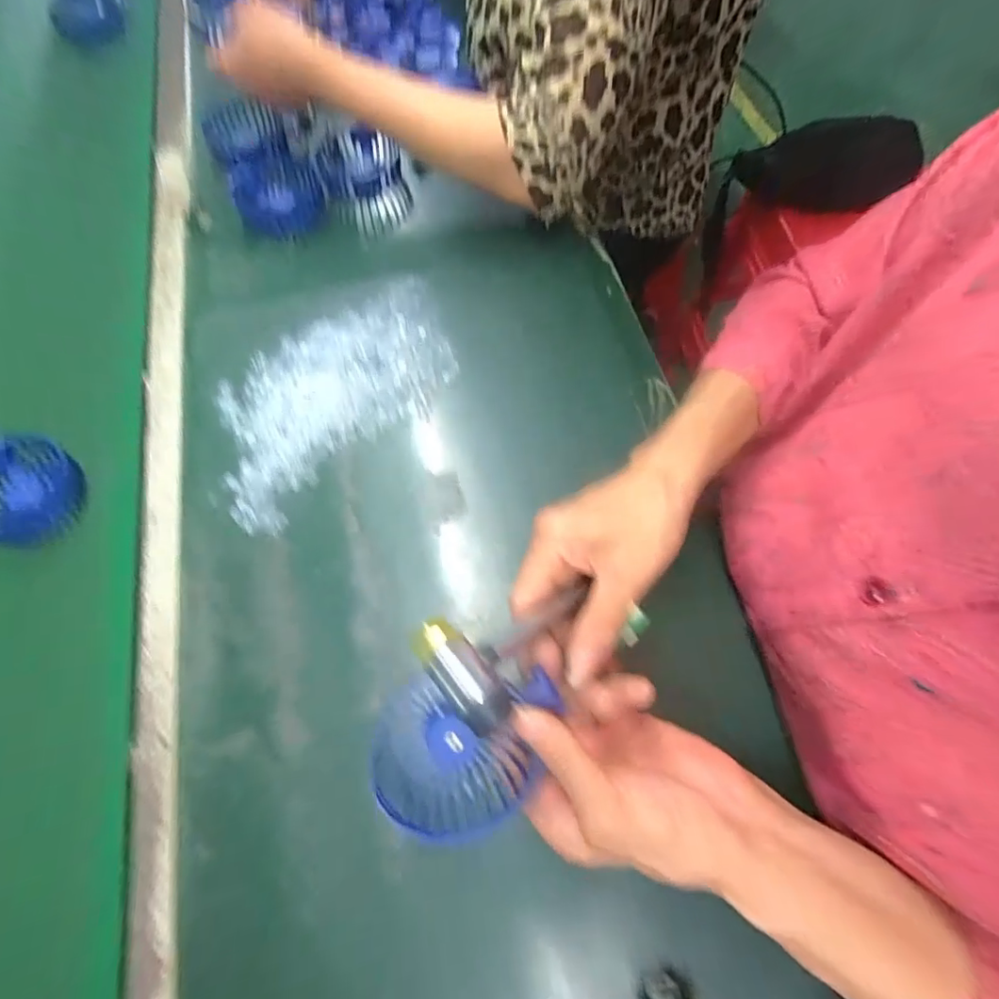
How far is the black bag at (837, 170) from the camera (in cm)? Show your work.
Edge pixels: (727, 173), (924, 159)
True size ≈ 31.6 cm
Size in pixels = √((924 − 727)² + (173 − 159)²) = 197 px
Focal length ≈ 530 px
Distance from the camera = focal length × true size ÷ size in pixels = 530 × 31.6 ÷ 197 = 85.0 cm
